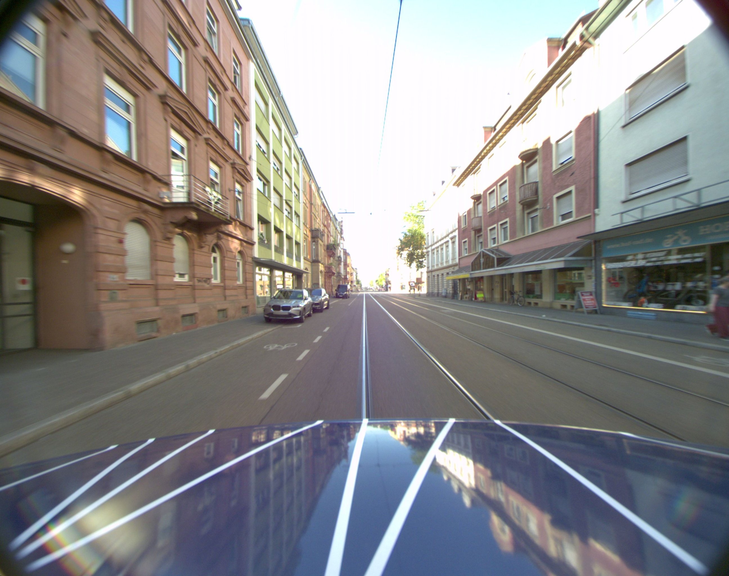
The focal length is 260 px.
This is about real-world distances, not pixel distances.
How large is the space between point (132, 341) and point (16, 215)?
408cm

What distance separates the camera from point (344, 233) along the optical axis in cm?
7852

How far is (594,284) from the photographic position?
1229 cm

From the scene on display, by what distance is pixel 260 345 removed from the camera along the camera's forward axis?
826 centimetres

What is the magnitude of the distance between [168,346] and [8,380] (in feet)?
9.66

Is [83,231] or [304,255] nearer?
[83,231]

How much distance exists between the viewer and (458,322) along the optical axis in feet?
39.8

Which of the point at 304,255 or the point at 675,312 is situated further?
the point at 304,255

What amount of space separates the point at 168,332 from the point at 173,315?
0.63 meters

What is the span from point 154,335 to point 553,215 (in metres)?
20.0

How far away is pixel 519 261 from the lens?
17.1 metres

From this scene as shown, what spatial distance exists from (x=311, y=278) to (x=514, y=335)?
2643 cm

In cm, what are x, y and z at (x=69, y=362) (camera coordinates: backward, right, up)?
(-593, -688, -167)

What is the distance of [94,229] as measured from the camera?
6449 mm

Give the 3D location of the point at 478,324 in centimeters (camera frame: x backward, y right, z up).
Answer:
(-1121, 493, -146)

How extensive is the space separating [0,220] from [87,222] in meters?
2.36

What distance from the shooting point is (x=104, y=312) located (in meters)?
6.61

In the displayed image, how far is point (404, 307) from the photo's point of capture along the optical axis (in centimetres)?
2110

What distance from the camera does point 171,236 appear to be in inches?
350

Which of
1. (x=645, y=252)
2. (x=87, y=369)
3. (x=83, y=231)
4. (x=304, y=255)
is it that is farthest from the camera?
(x=304, y=255)

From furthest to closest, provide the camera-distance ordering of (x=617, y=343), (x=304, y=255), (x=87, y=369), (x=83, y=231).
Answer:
1. (x=304, y=255)
2. (x=617, y=343)
3. (x=83, y=231)
4. (x=87, y=369)

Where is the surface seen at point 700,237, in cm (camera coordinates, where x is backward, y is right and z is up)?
(-849, 1109, 178)

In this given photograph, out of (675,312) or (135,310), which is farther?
(675,312)
